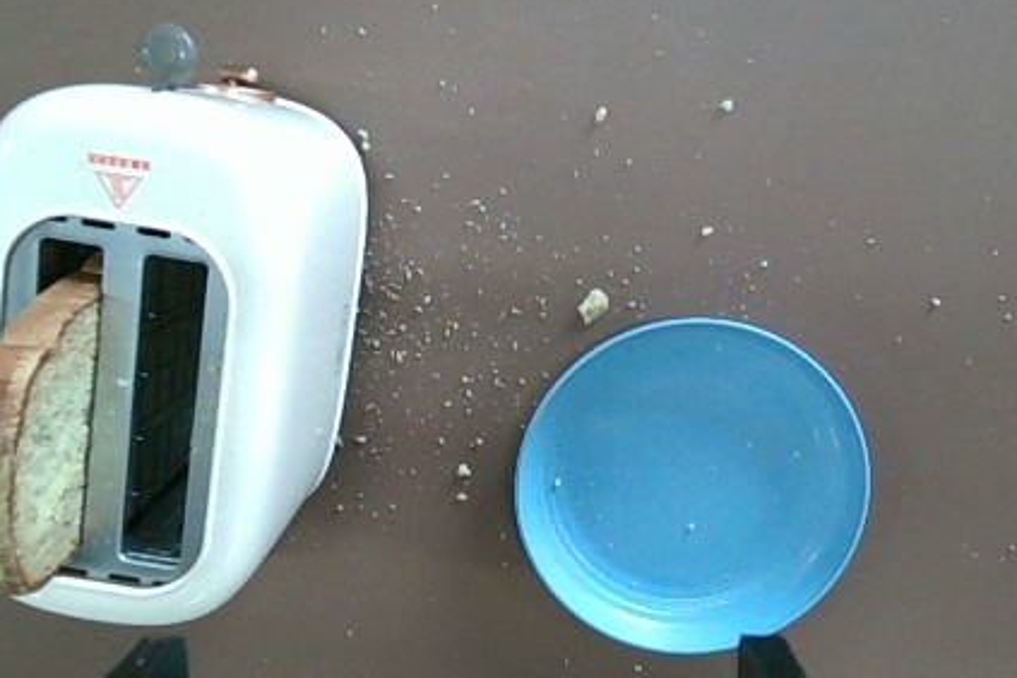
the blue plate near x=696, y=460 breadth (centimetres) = 19.5
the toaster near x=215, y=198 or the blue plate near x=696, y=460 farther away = blue plate
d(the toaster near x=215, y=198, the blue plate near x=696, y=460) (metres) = 0.309
